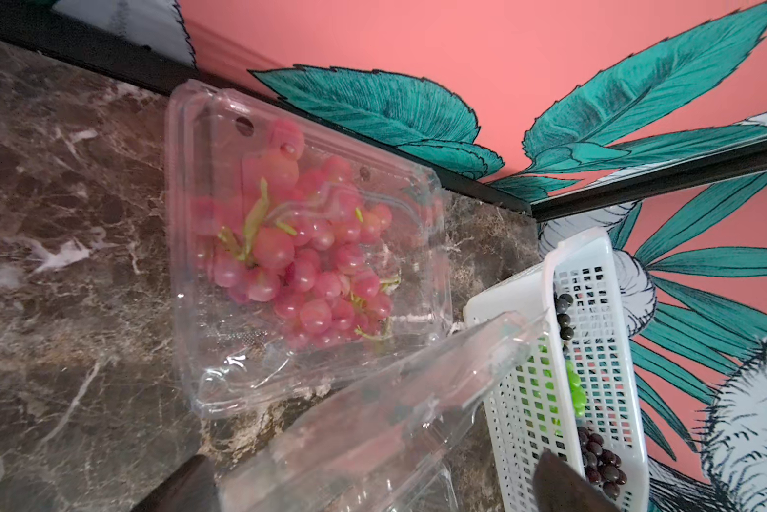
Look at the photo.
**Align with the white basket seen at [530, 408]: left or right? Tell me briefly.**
Right, as far as I can tell.

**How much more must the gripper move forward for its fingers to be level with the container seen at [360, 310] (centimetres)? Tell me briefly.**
12.4cm along the approach axis.

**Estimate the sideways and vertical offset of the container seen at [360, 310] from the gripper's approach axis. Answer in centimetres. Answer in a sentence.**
To center the container seen at [360, 310] on the tool axis, the gripper moves 0.6cm to the left and 2.4cm down.

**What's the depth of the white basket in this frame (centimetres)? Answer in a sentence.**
I'd say 31.1cm.

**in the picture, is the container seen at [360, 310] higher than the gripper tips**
Yes.

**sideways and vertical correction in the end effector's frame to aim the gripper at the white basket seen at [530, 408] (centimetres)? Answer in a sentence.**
It's 15.2cm to the right and 15.0cm down in the gripper's frame.

